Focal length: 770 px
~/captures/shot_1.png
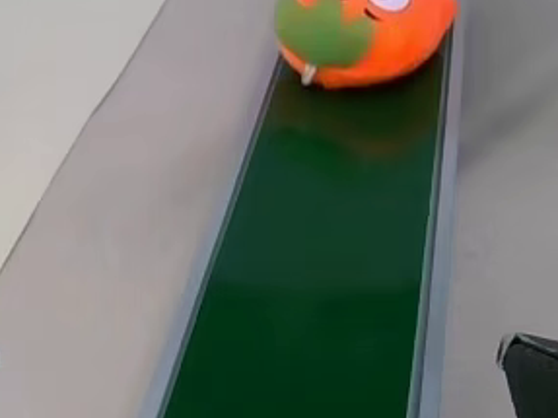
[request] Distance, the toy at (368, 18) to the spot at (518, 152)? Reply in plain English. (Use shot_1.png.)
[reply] My estimate is 13.4 centimetres.
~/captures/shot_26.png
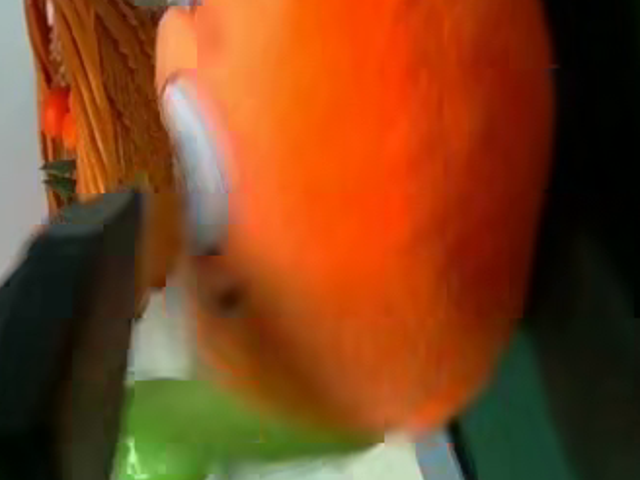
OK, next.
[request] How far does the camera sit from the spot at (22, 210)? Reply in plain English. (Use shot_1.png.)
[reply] The camera is 39.3 centimetres from the spot at (22, 210).
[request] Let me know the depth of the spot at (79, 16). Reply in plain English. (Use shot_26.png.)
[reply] About 36.6 centimetres from the camera.
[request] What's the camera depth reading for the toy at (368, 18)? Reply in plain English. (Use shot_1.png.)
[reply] 33.7 centimetres.
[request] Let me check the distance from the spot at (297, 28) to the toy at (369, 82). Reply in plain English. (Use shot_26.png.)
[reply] My estimate is 1.0 centimetres.
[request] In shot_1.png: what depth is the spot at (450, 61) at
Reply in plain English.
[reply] The camera is 37.2 centimetres from the spot at (450, 61).
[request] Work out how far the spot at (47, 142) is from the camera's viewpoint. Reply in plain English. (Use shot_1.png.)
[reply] Roughly 43.4 centimetres.
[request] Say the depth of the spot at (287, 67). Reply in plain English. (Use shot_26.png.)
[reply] Estimated at 7.8 centimetres.
